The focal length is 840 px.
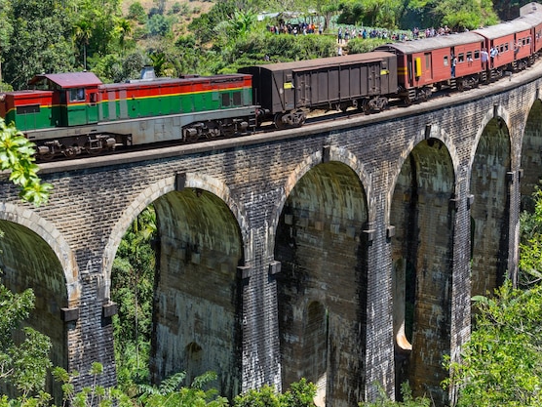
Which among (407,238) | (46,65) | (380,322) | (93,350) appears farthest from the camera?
(46,65)

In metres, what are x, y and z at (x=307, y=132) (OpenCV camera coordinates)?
(1.14, -2.22, 26.40)

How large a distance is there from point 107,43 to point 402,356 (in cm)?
4107

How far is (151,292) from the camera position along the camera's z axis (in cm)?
3930

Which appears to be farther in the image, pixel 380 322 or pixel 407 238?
pixel 407 238

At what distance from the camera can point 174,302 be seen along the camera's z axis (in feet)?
91.1

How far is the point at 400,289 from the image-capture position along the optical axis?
125 feet

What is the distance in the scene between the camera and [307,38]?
66351mm

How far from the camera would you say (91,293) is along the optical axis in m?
21.0

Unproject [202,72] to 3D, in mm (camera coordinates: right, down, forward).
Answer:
(-5221, -9926, 64239)

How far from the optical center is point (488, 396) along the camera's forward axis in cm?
1913

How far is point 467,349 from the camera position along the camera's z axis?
935 inches

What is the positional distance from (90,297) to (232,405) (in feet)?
22.2

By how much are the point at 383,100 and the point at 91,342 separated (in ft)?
56.5

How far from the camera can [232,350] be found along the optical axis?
25.5m

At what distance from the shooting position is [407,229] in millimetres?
35573

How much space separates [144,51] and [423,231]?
148 feet

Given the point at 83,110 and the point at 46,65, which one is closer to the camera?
the point at 83,110

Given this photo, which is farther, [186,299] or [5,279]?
[186,299]

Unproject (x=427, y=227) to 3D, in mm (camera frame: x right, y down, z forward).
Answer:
(6501, 1012, 35035)

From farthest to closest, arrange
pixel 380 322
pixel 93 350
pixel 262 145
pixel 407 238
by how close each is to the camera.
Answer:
pixel 407 238, pixel 380 322, pixel 262 145, pixel 93 350

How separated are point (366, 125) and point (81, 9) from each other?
46407 millimetres

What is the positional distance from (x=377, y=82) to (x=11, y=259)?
17212mm
